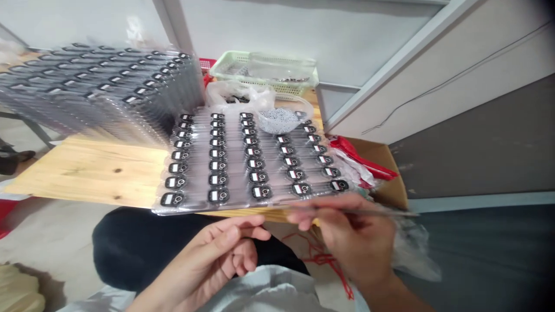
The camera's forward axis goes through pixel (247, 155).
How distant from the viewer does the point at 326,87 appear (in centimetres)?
68.6

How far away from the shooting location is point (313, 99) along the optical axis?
0.584m

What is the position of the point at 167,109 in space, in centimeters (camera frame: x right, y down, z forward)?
(-17.7, -13.4, 30.3)

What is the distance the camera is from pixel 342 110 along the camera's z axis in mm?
735

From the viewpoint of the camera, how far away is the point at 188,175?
0.805 feet

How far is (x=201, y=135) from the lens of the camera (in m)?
0.297

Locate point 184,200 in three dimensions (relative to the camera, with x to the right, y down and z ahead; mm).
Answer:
(-100, 97, 219)

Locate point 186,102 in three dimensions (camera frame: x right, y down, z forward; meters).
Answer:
(-0.168, -0.190, 0.374)

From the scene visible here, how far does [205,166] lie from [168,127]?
0.534 feet

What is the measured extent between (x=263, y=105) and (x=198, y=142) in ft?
0.800

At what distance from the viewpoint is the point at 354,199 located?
12.7 centimetres

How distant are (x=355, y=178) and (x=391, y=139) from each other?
16.75 inches

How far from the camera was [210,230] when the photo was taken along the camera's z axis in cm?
16.9

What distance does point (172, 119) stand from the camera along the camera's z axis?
319 millimetres

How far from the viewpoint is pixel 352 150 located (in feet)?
2.474
